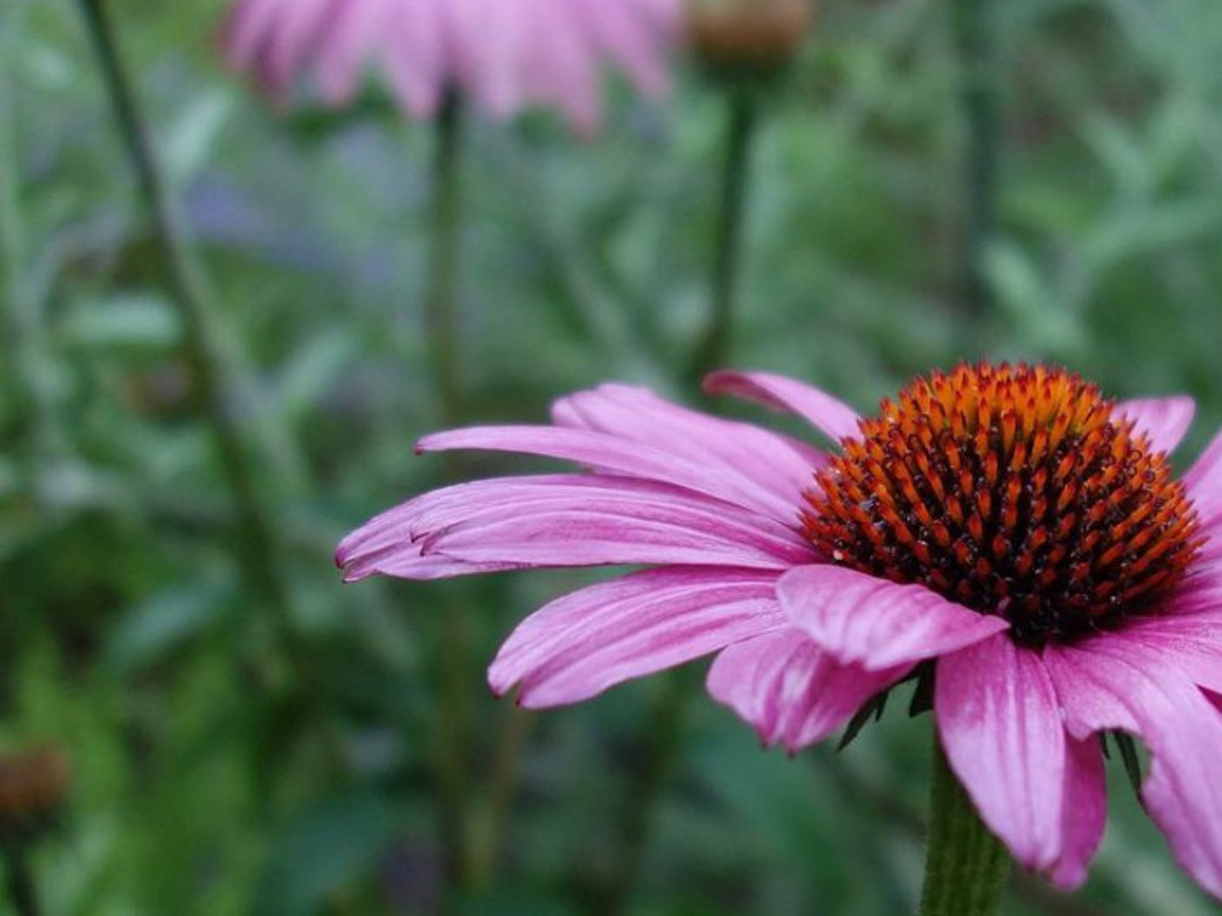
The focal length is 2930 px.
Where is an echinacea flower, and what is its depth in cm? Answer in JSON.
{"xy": [1038, 593], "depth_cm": 27.5}
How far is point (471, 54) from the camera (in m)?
0.425
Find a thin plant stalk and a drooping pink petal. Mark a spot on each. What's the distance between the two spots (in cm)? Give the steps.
Thin plant stalk: pixel (451, 414), depth ≈ 44.0 cm
Drooping pink petal: pixel (560, 529), depth ≈ 25.7 cm
Gap in the image plane ≈ 3.8 cm
Depth gap = 44.0 - 25.7 = 18.3 cm
Distance = √(gap in the image plane² + depth gap²) = √(3.8² + 18.3²) = 18.7 cm
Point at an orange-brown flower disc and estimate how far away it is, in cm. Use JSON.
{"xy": [1007, 499], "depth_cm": 28.0}
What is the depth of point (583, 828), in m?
0.543
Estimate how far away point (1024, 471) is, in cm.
28.6
